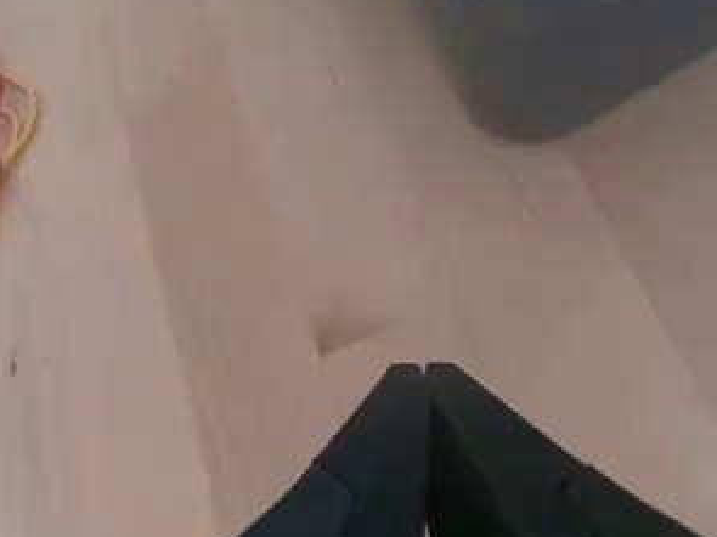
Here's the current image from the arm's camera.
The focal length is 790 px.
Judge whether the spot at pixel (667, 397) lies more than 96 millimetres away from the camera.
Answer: yes
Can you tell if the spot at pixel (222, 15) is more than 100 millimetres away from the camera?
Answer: yes
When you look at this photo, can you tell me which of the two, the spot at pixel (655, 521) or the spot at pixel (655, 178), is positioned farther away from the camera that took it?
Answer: spot at pixel (655, 178)
